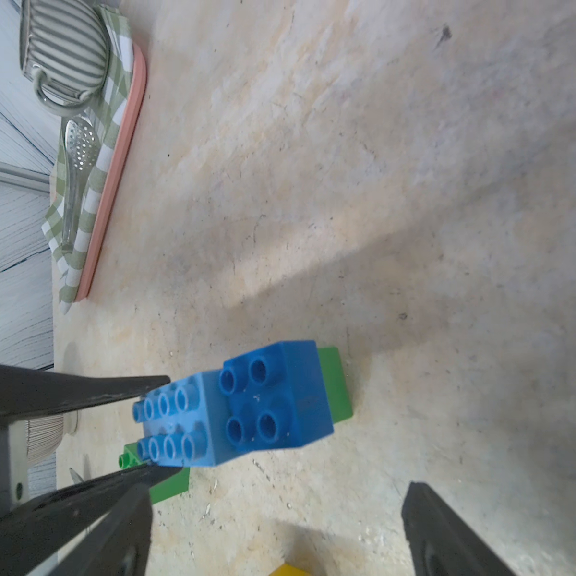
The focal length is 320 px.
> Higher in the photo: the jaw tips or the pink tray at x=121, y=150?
the pink tray at x=121, y=150
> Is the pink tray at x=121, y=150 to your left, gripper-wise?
yes
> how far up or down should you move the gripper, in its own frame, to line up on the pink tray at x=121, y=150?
up 72 millimeters
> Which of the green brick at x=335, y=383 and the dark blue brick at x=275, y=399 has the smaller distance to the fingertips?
the dark blue brick
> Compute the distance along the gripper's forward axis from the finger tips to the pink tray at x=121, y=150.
about 308 millimeters
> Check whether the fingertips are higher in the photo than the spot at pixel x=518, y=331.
no
